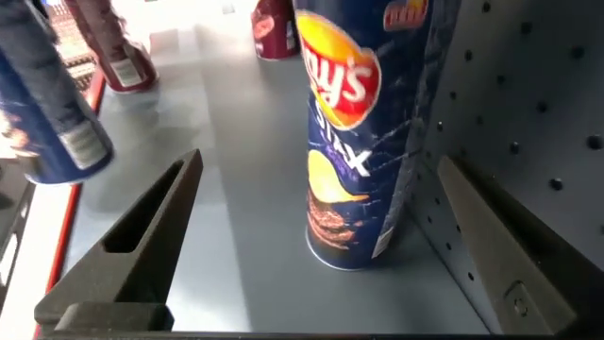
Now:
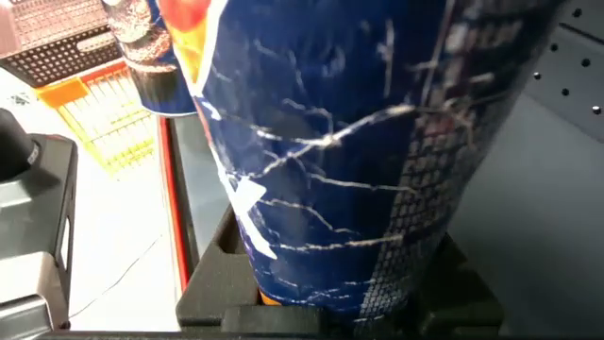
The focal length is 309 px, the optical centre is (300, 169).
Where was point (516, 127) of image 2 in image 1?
hidden
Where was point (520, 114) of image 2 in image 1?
hidden
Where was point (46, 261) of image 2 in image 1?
out of view
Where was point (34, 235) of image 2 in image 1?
out of view
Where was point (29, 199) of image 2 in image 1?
out of view
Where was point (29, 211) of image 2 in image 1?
out of view
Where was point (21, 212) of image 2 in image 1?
out of view
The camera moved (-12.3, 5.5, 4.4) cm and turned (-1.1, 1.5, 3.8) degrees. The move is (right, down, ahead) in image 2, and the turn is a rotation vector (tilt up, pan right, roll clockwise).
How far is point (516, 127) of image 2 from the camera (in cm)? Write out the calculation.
Match in image 1: hidden, so can't triangulate
Estimated depth ~ 24.5 cm
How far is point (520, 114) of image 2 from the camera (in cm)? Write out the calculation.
Match in image 1: hidden, so can't triangulate
Estimated depth ~ 25.5 cm
